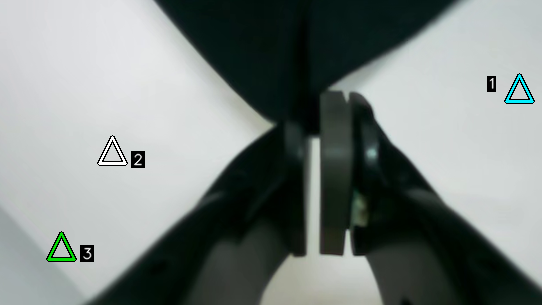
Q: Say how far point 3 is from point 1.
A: 425 millimetres
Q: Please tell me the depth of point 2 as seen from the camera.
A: 289 millimetres
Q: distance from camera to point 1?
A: 122 millimetres
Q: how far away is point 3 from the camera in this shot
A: 410 millimetres
